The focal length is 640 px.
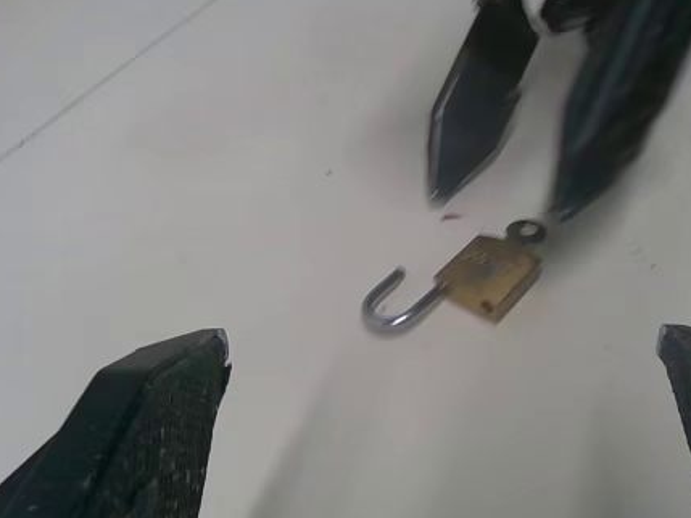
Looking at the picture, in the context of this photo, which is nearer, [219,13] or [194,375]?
[194,375]

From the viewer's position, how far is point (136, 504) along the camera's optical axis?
0.225 ft

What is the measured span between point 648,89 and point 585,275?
0.185 feet

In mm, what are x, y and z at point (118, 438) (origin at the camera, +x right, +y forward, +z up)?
(-23, 67, -19)

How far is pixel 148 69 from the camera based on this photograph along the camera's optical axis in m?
0.340

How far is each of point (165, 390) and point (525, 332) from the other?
0.114m

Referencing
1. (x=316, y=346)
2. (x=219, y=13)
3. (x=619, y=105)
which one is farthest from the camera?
(x=219, y=13)

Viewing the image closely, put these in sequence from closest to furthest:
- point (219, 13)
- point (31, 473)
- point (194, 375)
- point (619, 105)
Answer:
point (31, 473)
point (194, 375)
point (619, 105)
point (219, 13)

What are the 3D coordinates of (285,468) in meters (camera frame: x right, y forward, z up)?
(-0.014, 0.155, -0.052)

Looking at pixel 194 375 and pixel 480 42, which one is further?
pixel 480 42

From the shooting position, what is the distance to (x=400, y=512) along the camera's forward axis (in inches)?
5.58

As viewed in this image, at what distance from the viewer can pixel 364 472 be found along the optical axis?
5.94 inches

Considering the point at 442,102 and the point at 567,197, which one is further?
the point at 442,102

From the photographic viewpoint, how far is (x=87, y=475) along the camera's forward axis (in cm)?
6.3

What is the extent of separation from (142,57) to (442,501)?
11.69 inches

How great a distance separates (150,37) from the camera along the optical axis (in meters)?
0.370

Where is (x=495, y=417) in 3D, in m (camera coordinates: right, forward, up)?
(0.037, 0.152, -0.039)

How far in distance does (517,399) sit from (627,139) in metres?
0.067

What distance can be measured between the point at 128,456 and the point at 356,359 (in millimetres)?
111

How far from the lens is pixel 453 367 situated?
167mm

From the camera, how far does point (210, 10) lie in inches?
14.83

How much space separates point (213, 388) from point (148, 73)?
0.911 ft

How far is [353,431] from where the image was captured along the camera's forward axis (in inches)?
6.26
